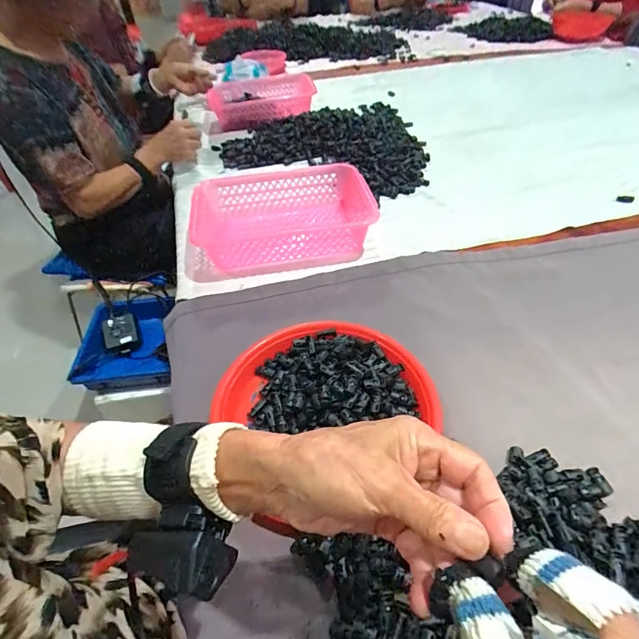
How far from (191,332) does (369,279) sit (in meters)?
0.296

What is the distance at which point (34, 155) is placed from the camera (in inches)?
31.67

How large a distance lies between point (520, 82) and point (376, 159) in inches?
30.73

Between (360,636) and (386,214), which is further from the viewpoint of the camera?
(386,214)

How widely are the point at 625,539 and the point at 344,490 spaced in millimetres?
317

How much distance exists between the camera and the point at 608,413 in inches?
18.50

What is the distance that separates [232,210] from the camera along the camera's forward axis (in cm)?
79.8

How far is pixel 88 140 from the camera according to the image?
873mm

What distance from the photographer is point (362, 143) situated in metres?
0.931

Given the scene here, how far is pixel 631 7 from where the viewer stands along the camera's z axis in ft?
5.696

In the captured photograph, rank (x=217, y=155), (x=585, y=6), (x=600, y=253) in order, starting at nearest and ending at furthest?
(x=600, y=253) < (x=217, y=155) < (x=585, y=6)

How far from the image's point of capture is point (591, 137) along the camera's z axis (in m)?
0.990

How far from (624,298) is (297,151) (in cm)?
73.2

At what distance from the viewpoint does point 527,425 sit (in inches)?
18.95

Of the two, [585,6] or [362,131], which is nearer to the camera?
[362,131]

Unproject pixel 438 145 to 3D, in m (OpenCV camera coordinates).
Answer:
(0.296, -0.433, 0.967)

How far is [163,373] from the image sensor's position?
88.2 centimetres

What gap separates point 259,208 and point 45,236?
158.6cm

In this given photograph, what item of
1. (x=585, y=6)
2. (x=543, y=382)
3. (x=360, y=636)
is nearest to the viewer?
(x=360, y=636)

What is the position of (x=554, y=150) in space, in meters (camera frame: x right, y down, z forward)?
(0.578, -0.416, 0.961)

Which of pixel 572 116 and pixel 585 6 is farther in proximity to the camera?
pixel 585 6

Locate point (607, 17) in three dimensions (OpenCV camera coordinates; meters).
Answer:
(1.288, -1.351, 1.741)

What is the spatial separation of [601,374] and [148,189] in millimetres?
962
